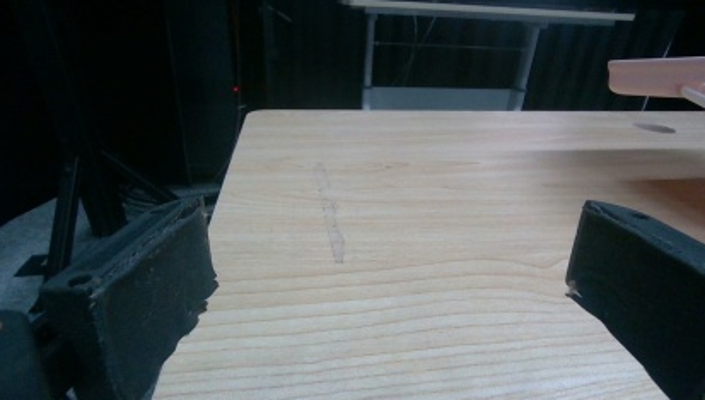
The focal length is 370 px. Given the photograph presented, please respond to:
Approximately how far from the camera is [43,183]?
46.56 inches

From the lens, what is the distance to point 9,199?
109.8 cm

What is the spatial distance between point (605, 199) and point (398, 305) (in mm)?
230

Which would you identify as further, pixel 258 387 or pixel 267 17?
pixel 267 17

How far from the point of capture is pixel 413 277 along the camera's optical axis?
0.224 m

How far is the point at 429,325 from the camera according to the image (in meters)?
0.192

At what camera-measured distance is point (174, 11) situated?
1087 millimetres

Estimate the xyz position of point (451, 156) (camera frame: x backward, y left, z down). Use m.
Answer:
(-0.392, -0.105, -0.046)

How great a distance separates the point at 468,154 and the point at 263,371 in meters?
0.313

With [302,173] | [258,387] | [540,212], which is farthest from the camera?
[302,173]

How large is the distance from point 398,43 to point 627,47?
817 millimetres

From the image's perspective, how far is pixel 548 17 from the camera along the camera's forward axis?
43.45 inches

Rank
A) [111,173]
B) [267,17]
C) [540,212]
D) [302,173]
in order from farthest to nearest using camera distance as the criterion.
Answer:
1. [267,17]
2. [111,173]
3. [302,173]
4. [540,212]

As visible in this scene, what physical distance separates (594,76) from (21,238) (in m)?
1.924

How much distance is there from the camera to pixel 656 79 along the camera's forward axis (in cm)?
36.7

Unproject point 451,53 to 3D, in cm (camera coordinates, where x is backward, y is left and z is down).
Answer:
(-121.4, -32.6, -48.1)

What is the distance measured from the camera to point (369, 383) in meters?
0.162

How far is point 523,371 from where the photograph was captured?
0.169 metres

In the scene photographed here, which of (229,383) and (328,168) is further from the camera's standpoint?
(328,168)

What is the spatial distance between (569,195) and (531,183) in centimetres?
3.3

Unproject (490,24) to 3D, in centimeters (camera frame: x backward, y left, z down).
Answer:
(-118.6, -44.6, -56.5)

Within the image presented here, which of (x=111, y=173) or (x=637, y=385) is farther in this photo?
(x=111, y=173)

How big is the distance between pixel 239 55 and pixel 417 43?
1.859 ft
